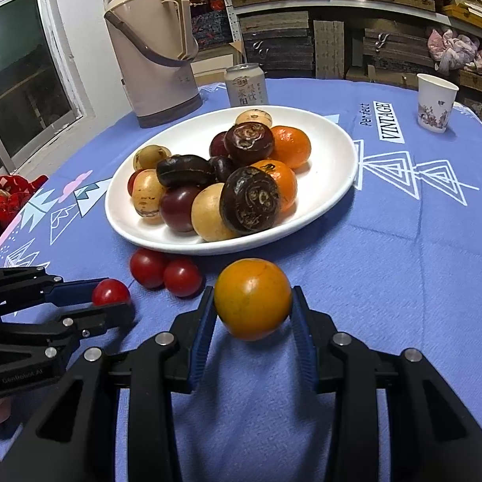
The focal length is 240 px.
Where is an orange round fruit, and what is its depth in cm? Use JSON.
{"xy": [252, 289], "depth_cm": 10.0}
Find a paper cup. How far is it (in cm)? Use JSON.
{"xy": [436, 93], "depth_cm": 23.0}
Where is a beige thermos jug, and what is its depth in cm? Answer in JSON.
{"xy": [153, 62], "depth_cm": 34.1}
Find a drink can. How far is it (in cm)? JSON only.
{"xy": [246, 85], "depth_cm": 32.2}
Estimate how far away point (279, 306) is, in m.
0.101
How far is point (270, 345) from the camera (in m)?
0.134
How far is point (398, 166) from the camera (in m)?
0.227
